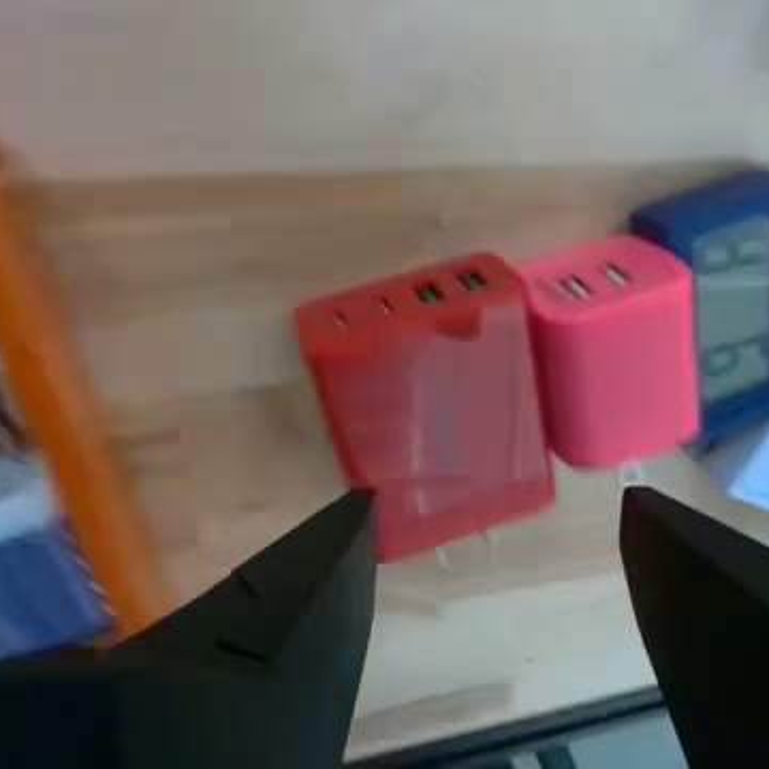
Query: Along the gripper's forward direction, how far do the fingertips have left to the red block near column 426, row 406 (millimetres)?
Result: Roughly 31 millimetres.
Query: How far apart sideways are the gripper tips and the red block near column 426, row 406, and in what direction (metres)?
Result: Something like 0.013 metres to the left.
